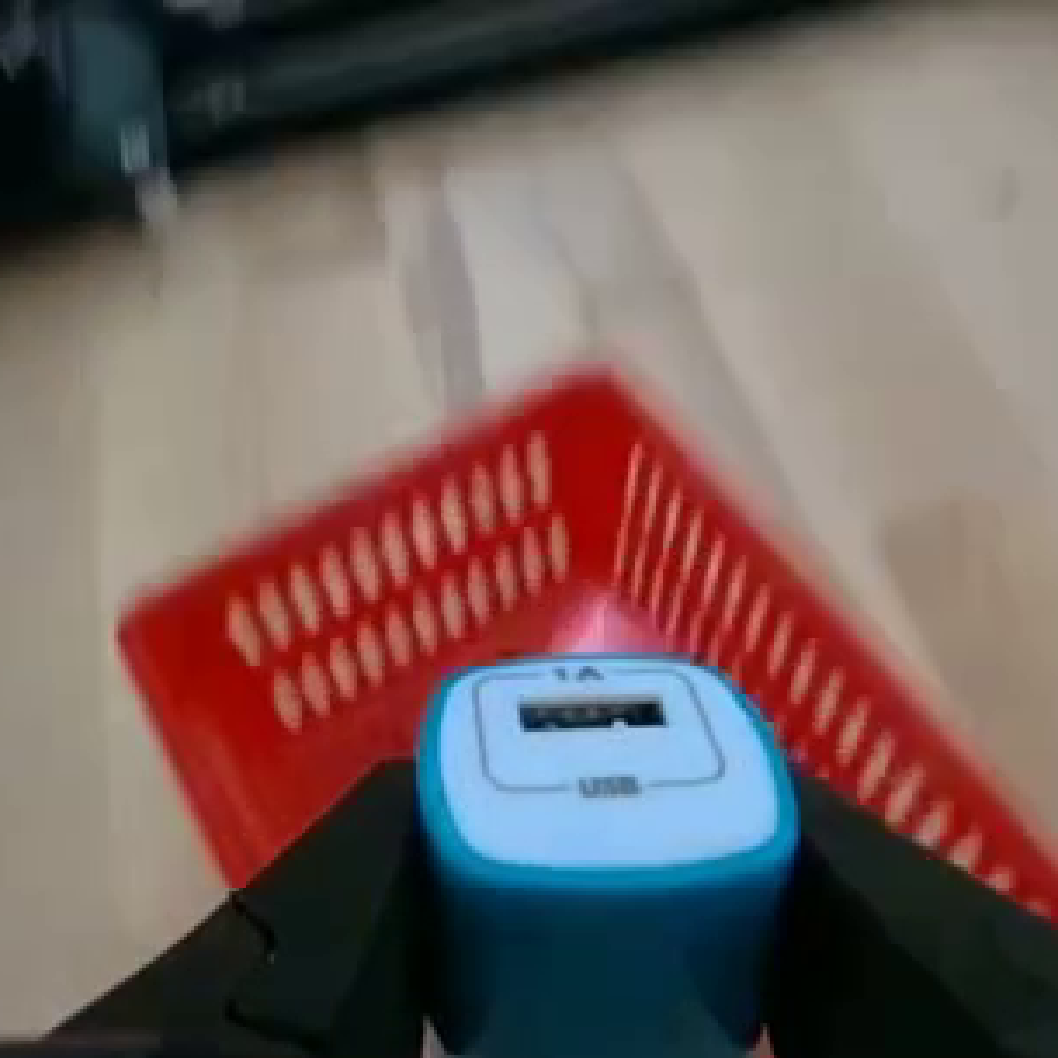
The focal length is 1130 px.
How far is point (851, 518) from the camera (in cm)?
26.9
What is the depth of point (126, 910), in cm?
24.3
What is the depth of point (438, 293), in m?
0.325
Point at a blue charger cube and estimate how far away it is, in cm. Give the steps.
Pixel: (605, 865)
Edge pixels: (438, 912), (778, 912)
Size in the image = 778 - 438 = 340 px
Real size ≈ 2.5 cm
Depth = focal length · real size / size in the image = 1130 · 2.5 / 340 = 8.3 cm
